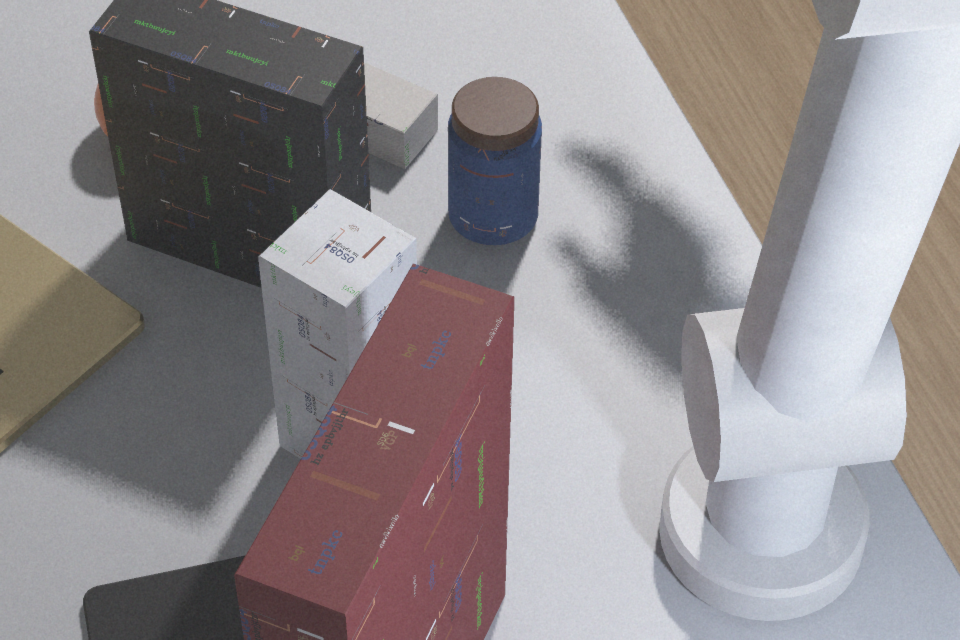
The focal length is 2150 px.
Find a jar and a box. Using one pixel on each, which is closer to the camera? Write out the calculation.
Jar: pixel (494, 160), depth ≈ 146.9 cm
Box: pixel (399, 484), depth ≈ 105.4 cm
Depths: 105.4 < 146.9
Answer: box
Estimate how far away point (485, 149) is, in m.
1.47
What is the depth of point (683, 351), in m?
1.30
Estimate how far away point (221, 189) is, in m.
1.45
